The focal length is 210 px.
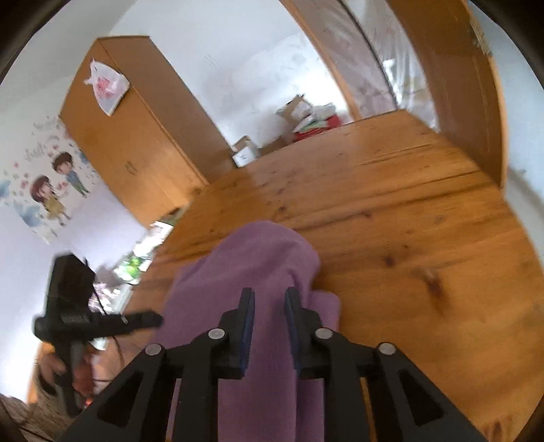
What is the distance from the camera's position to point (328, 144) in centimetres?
46.3

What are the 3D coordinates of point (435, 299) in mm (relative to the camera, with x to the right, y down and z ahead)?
(135, 50, 127)

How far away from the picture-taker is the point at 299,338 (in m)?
0.08

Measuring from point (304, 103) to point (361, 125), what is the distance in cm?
86.9

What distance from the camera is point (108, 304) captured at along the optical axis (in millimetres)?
883

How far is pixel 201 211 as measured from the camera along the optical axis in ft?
1.95

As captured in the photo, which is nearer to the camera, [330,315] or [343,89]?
[330,315]

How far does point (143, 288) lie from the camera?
44.8 cm

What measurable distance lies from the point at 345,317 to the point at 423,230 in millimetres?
123

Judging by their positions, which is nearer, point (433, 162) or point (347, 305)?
point (347, 305)

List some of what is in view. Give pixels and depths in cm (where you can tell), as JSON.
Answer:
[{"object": "cartoon poster", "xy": [44, 190]}, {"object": "cloth", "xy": [261, 258], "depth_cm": 20.2}, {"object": "wardrobe", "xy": [135, 135], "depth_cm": 96.5}]

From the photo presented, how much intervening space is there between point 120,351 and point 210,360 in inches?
16.98

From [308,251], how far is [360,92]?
5.678ft

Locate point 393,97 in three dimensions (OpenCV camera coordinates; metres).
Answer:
(1.024, -1.169, 1.220)

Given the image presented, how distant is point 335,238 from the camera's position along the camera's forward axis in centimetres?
24.1

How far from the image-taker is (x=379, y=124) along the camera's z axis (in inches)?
16.08

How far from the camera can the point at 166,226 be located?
0.84m

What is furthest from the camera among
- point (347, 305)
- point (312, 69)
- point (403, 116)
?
point (312, 69)
